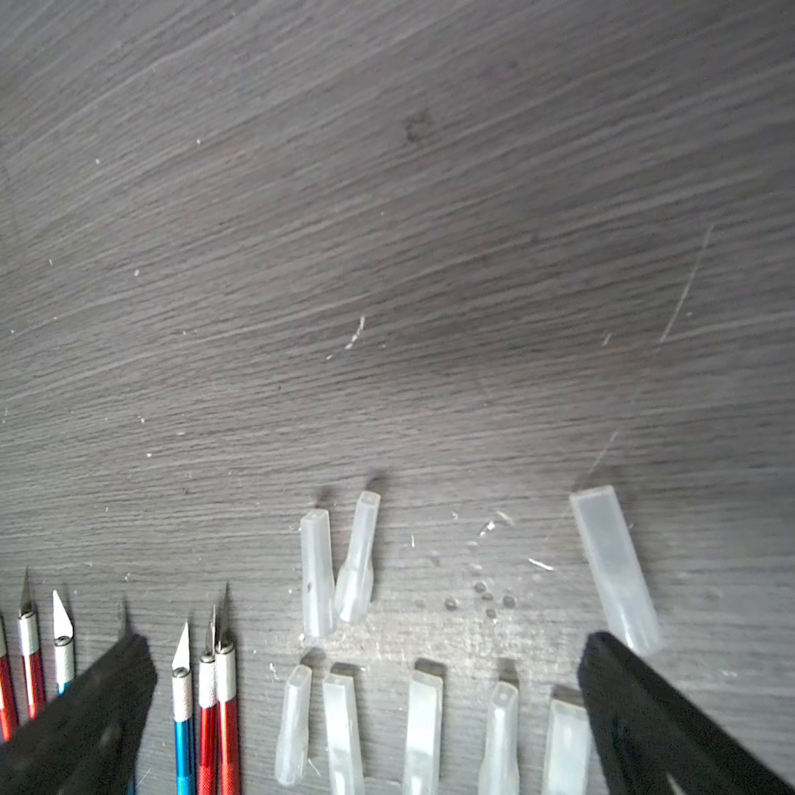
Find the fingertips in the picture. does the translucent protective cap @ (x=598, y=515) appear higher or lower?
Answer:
higher
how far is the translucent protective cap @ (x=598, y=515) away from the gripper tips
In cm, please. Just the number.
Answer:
7.1
